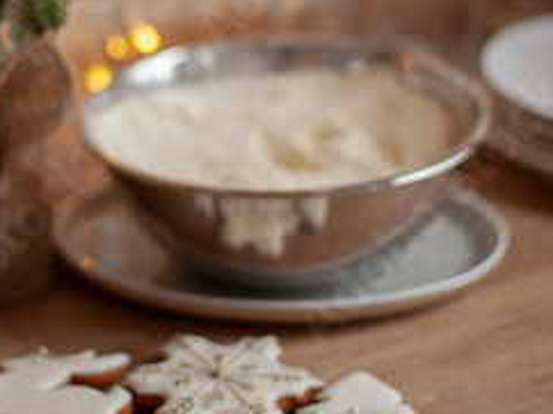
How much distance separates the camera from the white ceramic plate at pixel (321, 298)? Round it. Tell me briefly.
Estimated at 96 centimetres.
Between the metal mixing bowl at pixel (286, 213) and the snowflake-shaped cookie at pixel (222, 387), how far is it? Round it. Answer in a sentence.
It comes to 9 centimetres.
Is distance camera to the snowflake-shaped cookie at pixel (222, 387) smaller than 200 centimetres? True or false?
True
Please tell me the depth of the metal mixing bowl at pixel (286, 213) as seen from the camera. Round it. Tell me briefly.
92 centimetres from the camera.
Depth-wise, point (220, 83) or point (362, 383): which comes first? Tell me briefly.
point (362, 383)
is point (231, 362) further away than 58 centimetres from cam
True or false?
True
